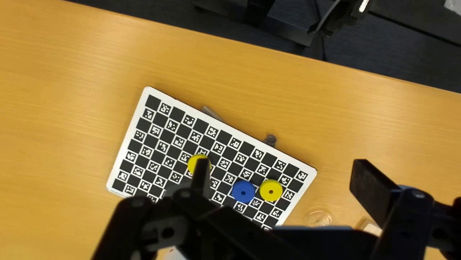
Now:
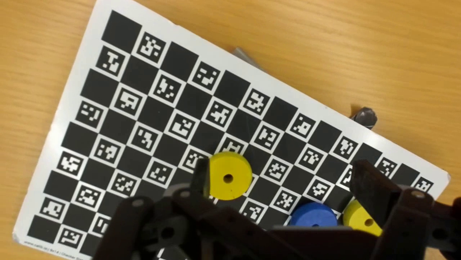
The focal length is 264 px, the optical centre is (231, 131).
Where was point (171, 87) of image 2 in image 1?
[174, 125]
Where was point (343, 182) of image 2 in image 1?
[258, 171]
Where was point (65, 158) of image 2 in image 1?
[128, 154]
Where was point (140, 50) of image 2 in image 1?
[160, 110]
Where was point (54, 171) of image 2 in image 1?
[124, 159]
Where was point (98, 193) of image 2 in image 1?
[142, 170]
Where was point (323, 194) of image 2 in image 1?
[248, 176]
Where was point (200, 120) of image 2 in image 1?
[186, 139]
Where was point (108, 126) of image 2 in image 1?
[146, 141]
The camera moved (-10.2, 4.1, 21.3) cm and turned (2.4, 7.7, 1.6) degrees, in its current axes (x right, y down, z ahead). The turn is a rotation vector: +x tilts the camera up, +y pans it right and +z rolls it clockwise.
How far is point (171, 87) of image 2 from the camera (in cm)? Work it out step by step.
In image 1: (174, 125)
Lens distortion: small
Without the rotation = (174, 125) rotated by (-2.4, -7.7, -1.6) degrees = (136, 138)
Disparity in y = 138 - 87 = 51 px
Pixels from centre = 138 - 131 = 7 px
Depth = (focal length * move down - pixels from centre * move ahead) / disparity = (264 * 4.1 - 7 * 21.3) / 51 = (1082.4 - 149.1) / 51 = 933.3 / 51 = 18.3 cm
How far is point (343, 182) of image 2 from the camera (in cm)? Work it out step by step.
In image 1: (258, 171)
Lens distortion: small
Without the rotation = (258, 171) rotated by (-2.4, -7.7, -1.6) degrees = (224, 182)
Disparity in x = 224 - 343 = -119 px
Pixels from centre = 224 - 231 = -7 px
Depth = (focal length * move right - pixels from centre * move ahead) / disparity = (264 * (-10.2) - (-7) * 21.3) / (-119) = (-2692.8 - (-149.1)) / (-119) = -2543.7 / (-119) = 21.4 cm
